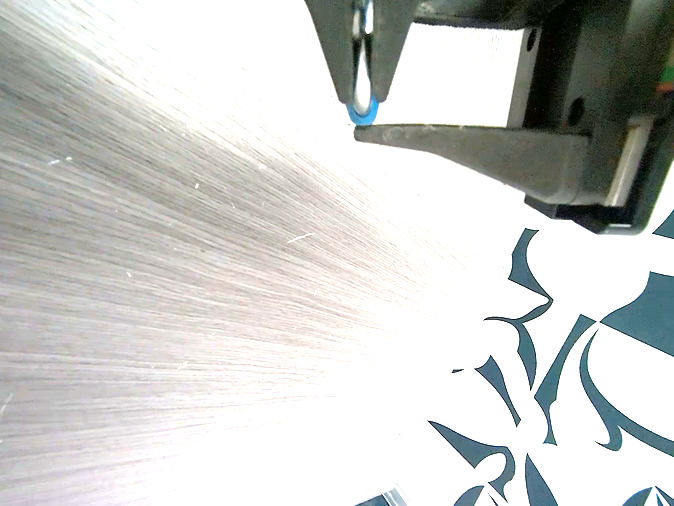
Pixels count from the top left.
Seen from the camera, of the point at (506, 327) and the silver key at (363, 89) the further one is the point at (506, 327).
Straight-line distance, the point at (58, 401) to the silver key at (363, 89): 24 centimeters.
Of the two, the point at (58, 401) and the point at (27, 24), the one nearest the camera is the point at (27, 24).
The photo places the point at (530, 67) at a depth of 11 centimeters.
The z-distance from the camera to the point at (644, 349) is 40 centimeters.
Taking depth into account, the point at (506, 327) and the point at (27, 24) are 67 centimeters apart.
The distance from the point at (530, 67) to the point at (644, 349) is 53 centimeters.
